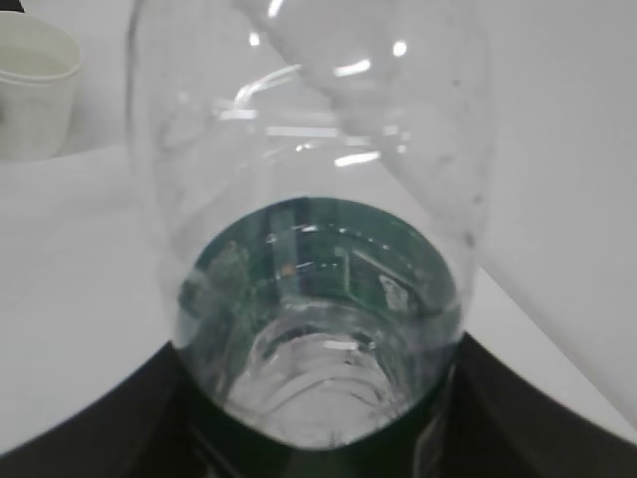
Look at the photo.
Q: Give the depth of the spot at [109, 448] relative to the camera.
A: 6.5 cm
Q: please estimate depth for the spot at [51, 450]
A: 6.4 cm
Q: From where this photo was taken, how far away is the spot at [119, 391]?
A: 8.1 cm
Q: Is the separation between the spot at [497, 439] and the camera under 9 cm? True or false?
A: true
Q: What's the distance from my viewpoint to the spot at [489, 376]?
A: 8.5 cm
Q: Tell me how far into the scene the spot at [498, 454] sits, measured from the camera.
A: 6.9 cm
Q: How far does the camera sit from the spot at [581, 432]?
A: 6.9 cm
